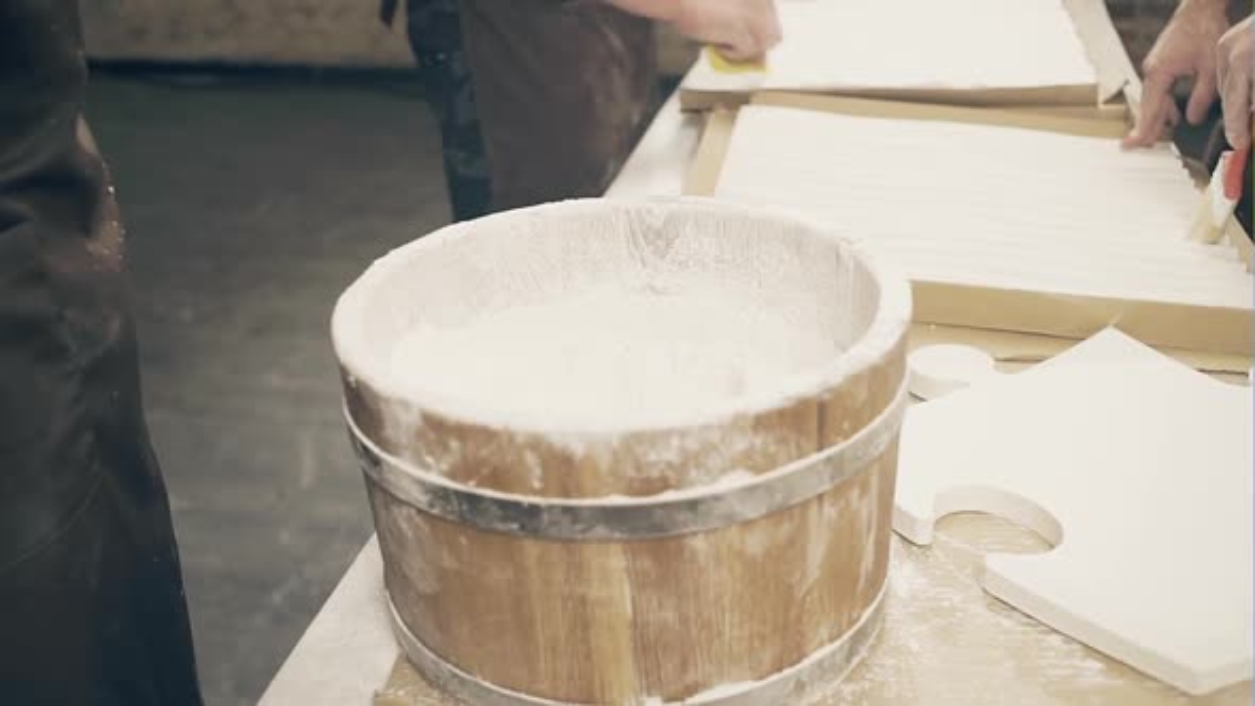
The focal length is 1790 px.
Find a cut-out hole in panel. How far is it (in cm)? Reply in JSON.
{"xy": [996, 522], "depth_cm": 131.1}
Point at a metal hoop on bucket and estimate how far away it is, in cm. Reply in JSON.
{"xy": [630, 509], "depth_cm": 104.2}
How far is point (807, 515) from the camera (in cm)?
108.2
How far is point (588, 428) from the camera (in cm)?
102.9
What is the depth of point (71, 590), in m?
1.53
